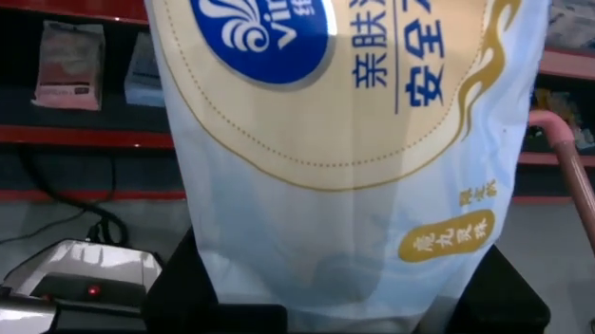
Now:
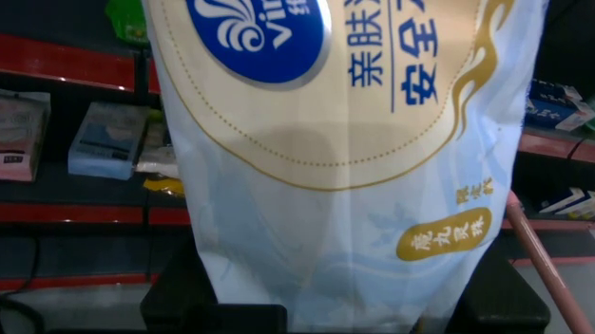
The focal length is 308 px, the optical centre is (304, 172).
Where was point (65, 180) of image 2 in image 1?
[124, 109]
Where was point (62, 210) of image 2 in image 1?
[128, 136]
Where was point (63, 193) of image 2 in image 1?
[124, 120]
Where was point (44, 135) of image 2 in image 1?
[102, 67]
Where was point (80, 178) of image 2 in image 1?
[136, 108]
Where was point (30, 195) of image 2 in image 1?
[100, 123]
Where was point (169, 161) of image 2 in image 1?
hidden
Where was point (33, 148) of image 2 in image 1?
[96, 79]
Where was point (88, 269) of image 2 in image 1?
[155, 186]
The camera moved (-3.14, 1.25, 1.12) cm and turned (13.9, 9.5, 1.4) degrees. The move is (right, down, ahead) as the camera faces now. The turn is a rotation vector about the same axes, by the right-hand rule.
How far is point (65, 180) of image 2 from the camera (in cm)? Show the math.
Match in image 1: (124, 109)
Lens distortion: too large to triangulate
Estimated depth: about 61.0 cm
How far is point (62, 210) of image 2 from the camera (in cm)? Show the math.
Match in image 1: (128, 136)
Lens distortion: too large to triangulate
Estimated depth: about 60.2 cm
